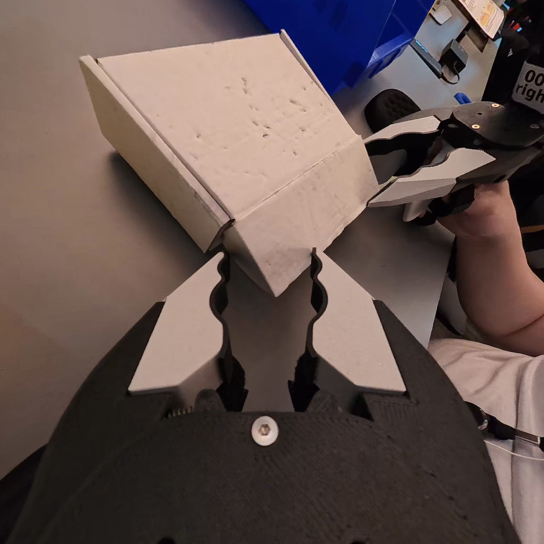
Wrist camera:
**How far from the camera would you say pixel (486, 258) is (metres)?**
0.287 metres.

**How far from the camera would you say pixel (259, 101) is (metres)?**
0.147 metres.

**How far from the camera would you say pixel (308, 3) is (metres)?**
0.244 metres.

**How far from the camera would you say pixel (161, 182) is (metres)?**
0.137 metres.

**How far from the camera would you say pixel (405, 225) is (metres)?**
0.285 metres.

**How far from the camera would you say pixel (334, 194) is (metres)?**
0.166 metres.

